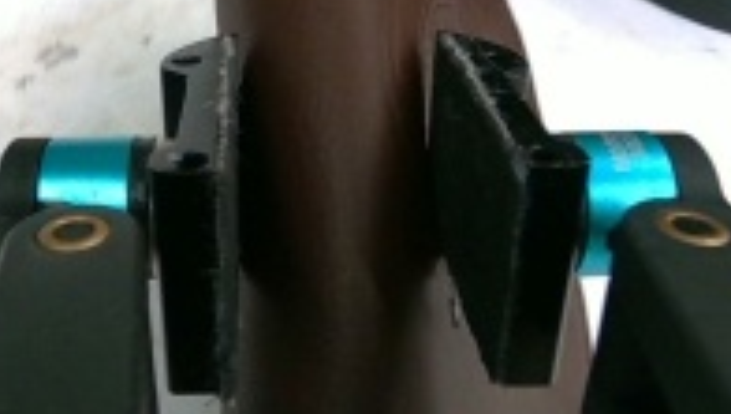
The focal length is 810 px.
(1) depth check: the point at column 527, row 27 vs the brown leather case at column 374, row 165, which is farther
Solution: The point at column 527, row 27 is more distant.
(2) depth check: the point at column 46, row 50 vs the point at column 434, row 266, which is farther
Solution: The point at column 46, row 50 is more distant.
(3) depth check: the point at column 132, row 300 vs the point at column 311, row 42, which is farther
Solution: The point at column 311, row 42 is more distant.
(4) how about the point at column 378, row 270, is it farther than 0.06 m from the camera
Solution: Yes
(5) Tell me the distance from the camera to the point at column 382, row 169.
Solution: About 0.105 m from the camera.
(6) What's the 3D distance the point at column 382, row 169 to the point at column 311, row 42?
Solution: Approximately 0.020 m.
